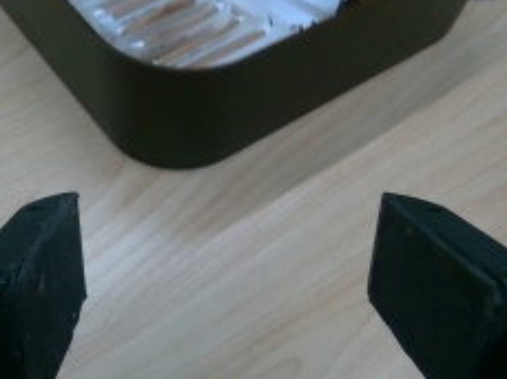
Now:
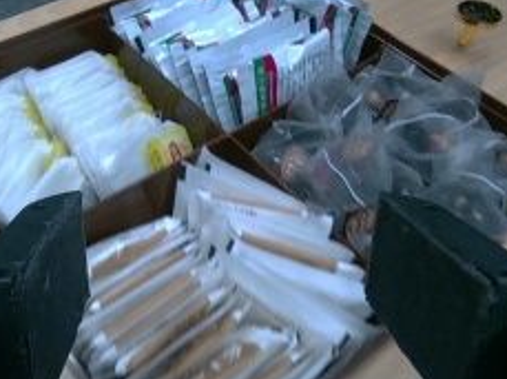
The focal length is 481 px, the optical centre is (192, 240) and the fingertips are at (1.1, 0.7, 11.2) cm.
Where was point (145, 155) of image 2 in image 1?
out of view
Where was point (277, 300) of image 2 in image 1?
out of view
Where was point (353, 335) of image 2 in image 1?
[317, 21]
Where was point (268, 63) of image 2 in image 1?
out of view
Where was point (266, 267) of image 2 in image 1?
out of view
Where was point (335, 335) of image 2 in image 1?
[303, 21]
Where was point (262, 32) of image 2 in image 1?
out of view
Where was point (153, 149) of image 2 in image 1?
out of view
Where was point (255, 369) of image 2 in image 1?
[232, 36]
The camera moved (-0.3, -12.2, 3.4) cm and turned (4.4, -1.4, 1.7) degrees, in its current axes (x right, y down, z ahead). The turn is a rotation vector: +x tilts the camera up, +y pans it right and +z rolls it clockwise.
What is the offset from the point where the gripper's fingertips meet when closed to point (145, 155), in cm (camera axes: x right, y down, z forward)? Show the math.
Same point in image 1: out of view, so can't triangulate
Depth by eye: about 26.7 cm
Right of the camera = (x - centre x) * depth / focal length = (145 - 192) * 26.7 / 481 = -2.6 cm
Down from the camera = (y - centre y) * depth / focal length = (155 - 240) * 26.7 / 481 = -4.7 cm
Offset = (right, down, depth) - fingertips = (-2.6, -4.7, 26.7) - (1.1, 0.7, 11.2) = (-3.7, -5.4, 15.5) cm
Between the fingers? no
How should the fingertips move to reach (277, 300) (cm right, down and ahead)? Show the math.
Same point in image 1: out of view, so can't triangulate
Depth by eye: about 19.9 cm
Right of the camera = (x - centre x) * depth / focal length = (277 - 192) * 19.9 / 481 = 3.5 cm
Down from the camera = (y - centre y) * depth / focal length = (300 - 240) * 19.9 / 481 = 2.5 cm
Offset = (right, down, depth) - fingertips = (3.5, 2.5, 19.9) - (1.1, 0.7, 11.2) = (2.4, 1.8, 8.7) cm
Between the fingers? no
